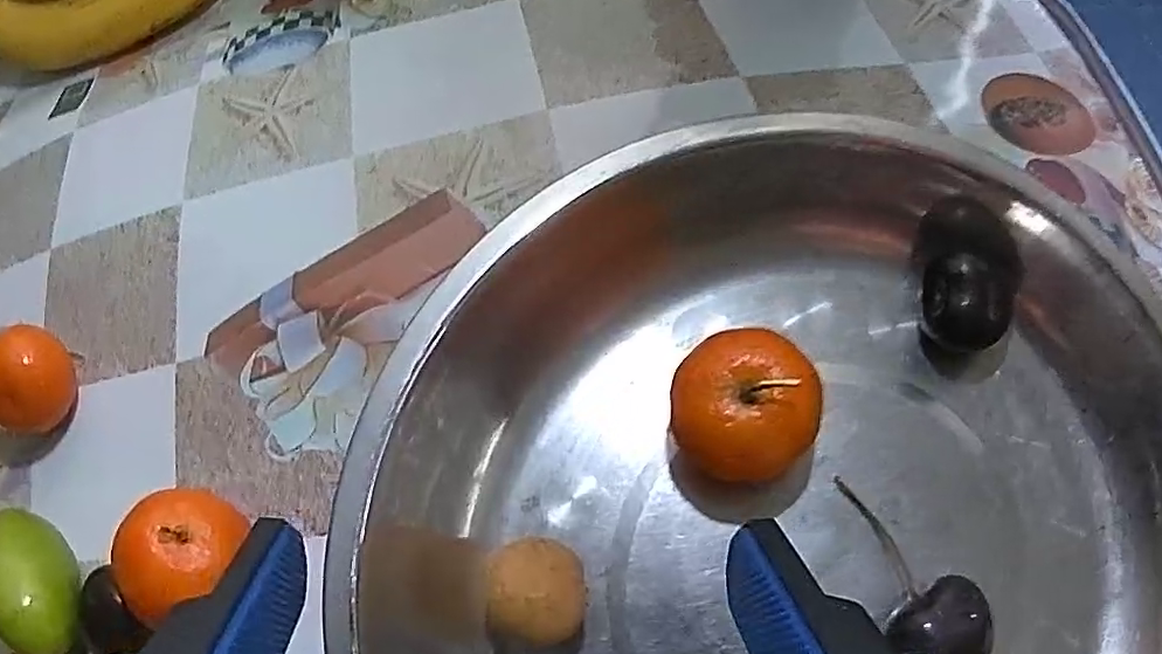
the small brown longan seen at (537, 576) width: 22 mm
